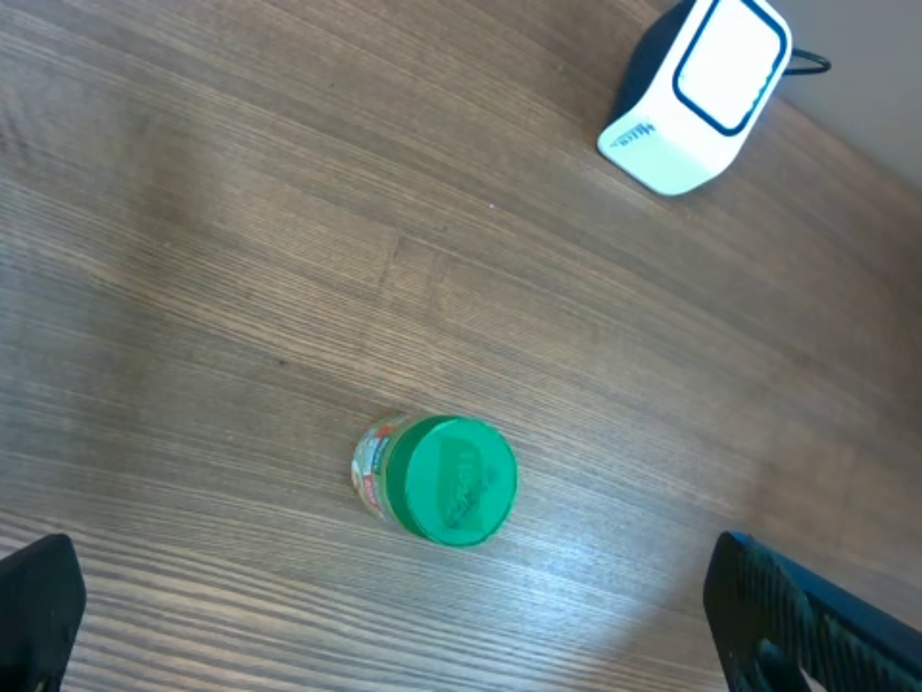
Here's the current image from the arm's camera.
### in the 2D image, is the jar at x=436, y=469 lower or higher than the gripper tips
higher

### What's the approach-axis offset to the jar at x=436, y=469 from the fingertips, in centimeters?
18.0 cm

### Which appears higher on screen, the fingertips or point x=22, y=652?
the fingertips

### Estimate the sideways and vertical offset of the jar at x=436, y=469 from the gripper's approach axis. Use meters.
right by 0.020 m; down by 0.118 m

